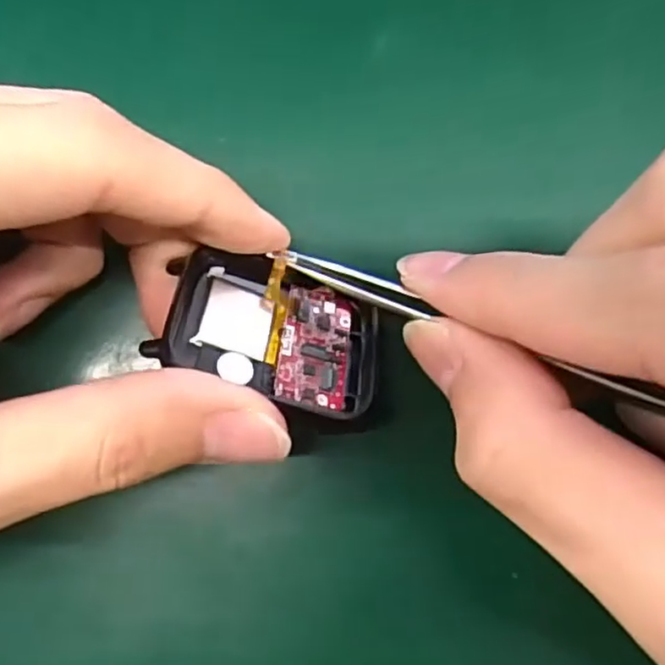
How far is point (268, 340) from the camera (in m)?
0.133
